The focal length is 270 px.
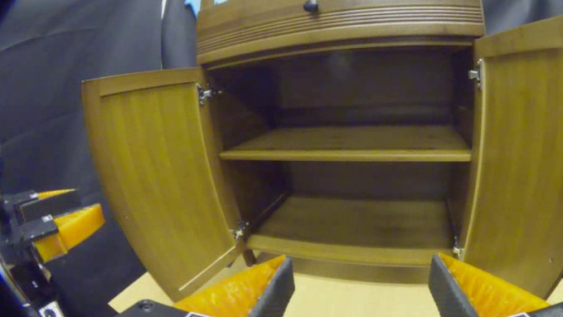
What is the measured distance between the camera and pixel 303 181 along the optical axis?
880mm

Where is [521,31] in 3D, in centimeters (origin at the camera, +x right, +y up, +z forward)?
(23.7, 16.0, 16.0)

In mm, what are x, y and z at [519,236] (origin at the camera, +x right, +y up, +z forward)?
(270, -111, 203)

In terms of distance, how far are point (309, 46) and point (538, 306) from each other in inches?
18.35

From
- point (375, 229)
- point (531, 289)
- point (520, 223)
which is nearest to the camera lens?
point (531, 289)

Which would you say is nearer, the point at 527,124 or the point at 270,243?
the point at 527,124

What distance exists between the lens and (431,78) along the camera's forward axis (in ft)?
1.96

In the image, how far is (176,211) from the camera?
1.604 ft

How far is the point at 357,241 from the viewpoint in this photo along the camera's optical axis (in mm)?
591

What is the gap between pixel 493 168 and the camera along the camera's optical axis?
29.2 centimetres

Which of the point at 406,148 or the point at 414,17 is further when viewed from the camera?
the point at 406,148

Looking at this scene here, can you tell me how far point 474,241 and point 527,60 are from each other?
0.37 m

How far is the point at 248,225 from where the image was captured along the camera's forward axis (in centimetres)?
68.0

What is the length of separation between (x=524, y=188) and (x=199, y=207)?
0.57m

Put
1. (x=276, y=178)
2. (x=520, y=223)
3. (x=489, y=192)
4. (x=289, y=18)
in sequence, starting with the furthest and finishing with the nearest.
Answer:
(x=276, y=178) → (x=289, y=18) → (x=489, y=192) → (x=520, y=223)

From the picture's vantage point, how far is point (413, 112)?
0.65 meters

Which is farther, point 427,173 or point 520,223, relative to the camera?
point 427,173

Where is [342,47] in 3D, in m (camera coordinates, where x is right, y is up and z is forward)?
(0.090, 0.207, 0.392)

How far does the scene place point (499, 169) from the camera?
0.27 m

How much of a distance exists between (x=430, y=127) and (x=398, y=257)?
14.57 inches

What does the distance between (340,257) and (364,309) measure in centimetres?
14.8

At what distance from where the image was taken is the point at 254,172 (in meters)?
0.73

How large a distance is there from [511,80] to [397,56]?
0.46 m
